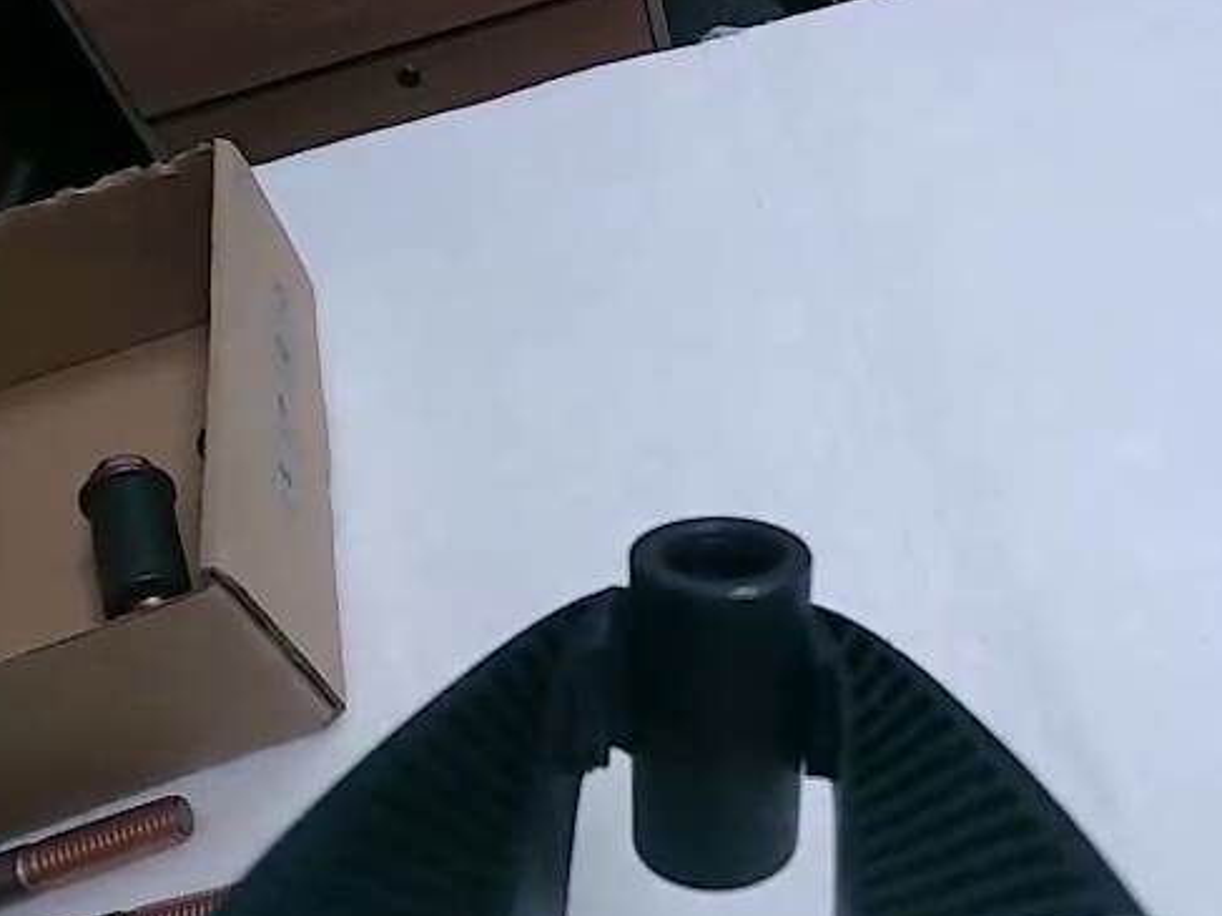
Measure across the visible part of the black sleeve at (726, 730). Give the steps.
True size ≈ 4.3 cm
Opposite edges: (719, 890), (736, 519)
Size in the image = √((736 - 719)² + (890 - 519)²) = 371 px
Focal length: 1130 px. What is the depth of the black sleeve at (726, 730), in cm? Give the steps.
Depth = focal length × true size / size in the image = 1130 × 4.3 / 371 = 13.1 cm
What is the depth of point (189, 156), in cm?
28.0
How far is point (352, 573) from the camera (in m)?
0.250
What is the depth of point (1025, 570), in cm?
21.9
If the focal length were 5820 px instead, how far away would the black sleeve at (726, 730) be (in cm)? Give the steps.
Depth = focal length × true size / size in the image = 5820 × 4.3 / 371 = 67.5 cm
